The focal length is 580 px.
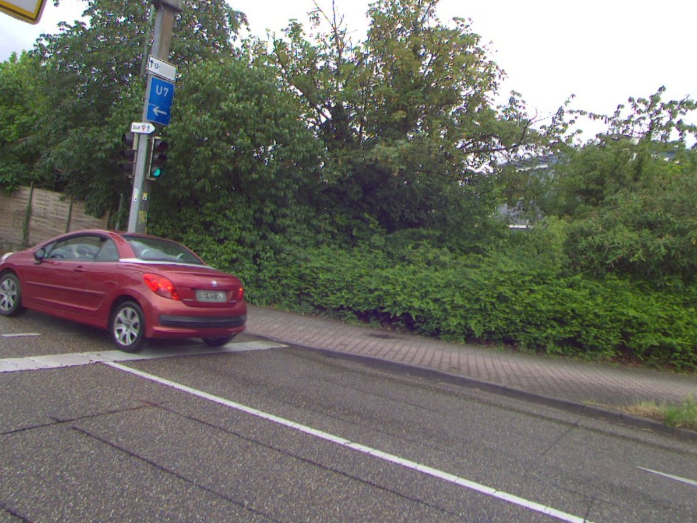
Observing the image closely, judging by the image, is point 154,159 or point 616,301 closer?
point 616,301

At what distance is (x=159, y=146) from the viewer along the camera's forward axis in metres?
12.3

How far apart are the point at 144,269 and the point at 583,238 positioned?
948cm

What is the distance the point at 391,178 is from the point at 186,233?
5183mm

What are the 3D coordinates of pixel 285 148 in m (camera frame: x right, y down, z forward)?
(-1.36, -2.36, 12.53)

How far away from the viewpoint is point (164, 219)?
1394cm

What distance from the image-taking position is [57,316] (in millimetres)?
7747

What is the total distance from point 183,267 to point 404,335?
561cm

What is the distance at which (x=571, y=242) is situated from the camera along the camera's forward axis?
12.3 meters

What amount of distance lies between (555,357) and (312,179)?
6593mm

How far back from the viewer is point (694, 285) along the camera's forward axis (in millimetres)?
11460

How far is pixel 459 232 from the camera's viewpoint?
14020mm

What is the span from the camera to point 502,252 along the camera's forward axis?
14.2 metres

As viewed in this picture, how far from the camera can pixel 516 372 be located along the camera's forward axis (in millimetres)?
8922

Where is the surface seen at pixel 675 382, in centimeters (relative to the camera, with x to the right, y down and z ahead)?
(575, 206, 988)

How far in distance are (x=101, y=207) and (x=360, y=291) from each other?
7.65 m

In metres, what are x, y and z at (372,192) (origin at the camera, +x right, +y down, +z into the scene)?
(0.60, -1.67, 14.36)

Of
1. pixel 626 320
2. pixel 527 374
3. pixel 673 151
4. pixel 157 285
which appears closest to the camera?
pixel 157 285

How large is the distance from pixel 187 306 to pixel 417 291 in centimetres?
630

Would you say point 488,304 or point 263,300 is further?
point 488,304

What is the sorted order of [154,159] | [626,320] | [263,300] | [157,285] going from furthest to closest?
[154,159], [626,320], [263,300], [157,285]

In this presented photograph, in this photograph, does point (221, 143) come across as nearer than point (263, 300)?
No

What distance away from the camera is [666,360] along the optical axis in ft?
37.8
